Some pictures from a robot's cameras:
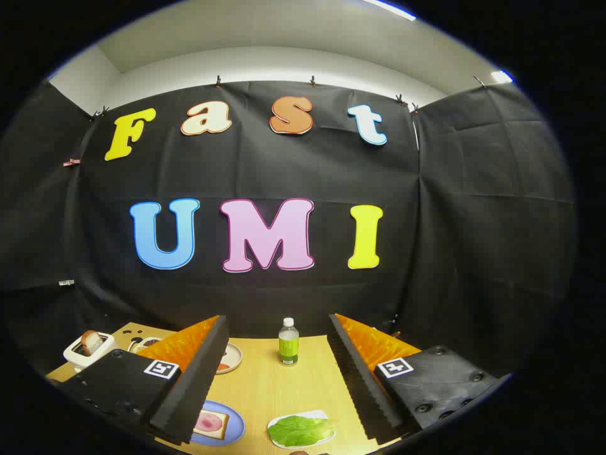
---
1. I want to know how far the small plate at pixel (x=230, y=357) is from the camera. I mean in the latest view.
Roughly 54.0 cm from the viewpoint.
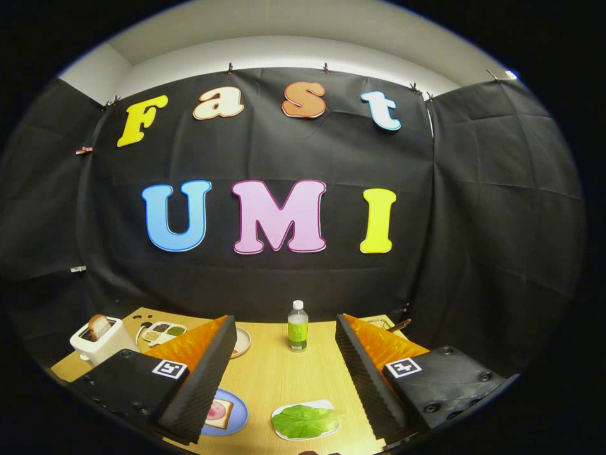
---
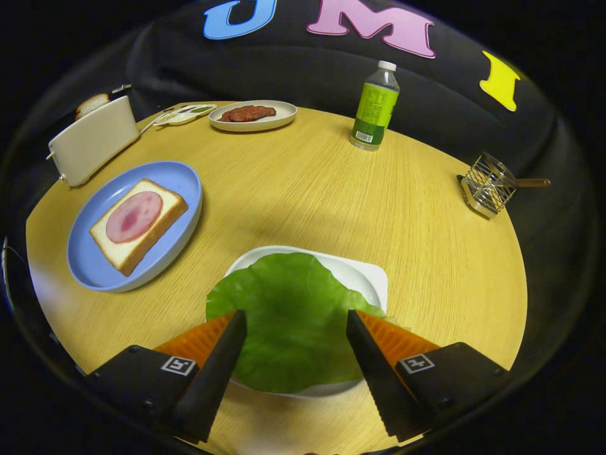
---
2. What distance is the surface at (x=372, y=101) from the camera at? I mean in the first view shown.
90.9 cm from the camera.
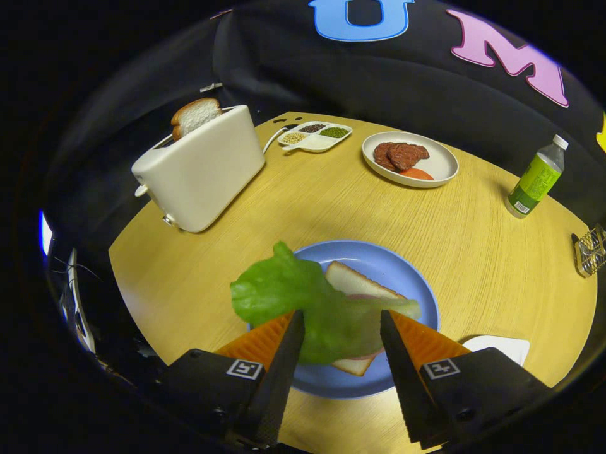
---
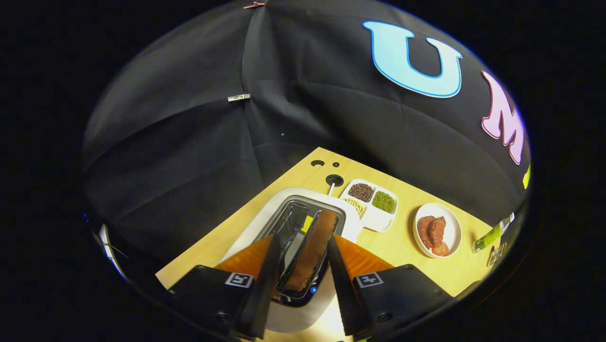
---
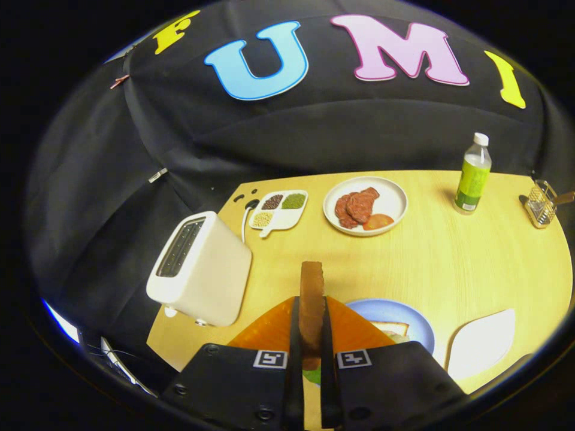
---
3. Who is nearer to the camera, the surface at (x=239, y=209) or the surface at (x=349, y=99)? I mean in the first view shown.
The surface at (x=239, y=209).
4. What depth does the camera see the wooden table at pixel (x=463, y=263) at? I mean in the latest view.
24.1 cm from the camera.
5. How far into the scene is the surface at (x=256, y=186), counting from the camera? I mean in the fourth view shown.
About 38.3 cm from the camera.
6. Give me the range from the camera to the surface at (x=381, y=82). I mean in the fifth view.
About 34.1 cm.
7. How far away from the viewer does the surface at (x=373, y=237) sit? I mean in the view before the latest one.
About 30.8 cm from the camera.
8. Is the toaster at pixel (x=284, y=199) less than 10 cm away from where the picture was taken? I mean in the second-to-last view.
no
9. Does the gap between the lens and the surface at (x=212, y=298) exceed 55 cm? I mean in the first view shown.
yes
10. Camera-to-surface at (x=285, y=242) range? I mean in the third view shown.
Maybe 20.8 cm.
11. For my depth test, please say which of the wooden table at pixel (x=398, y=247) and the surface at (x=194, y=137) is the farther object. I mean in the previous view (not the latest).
I'd go with the surface at (x=194, y=137).
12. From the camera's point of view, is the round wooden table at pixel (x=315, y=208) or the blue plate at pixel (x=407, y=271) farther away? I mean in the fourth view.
The more distant is the round wooden table.
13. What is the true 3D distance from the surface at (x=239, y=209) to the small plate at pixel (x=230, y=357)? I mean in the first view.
Close to 62.6 cm.
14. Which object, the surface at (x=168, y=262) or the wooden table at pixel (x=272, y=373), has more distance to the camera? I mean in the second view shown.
Looks like the surface at (x=168, y=262).
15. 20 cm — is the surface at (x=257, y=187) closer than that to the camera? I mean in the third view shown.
no
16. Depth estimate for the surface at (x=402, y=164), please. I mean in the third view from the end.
I'd estimate 32.4 cm.
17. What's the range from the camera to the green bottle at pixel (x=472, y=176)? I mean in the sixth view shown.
It's roughly 24.5 cm from the lens.
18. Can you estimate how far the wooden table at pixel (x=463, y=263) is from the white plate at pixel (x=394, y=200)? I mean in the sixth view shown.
approx 24.0 cm
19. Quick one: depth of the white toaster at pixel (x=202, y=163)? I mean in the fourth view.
26.2 cm or so.
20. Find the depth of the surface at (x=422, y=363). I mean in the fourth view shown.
Roughly 6.1 cm from the viewpoint.
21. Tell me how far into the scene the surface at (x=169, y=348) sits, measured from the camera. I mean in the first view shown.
It's 7.7 cm away.
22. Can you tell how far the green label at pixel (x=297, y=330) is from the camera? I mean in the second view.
About 52.9 cm.
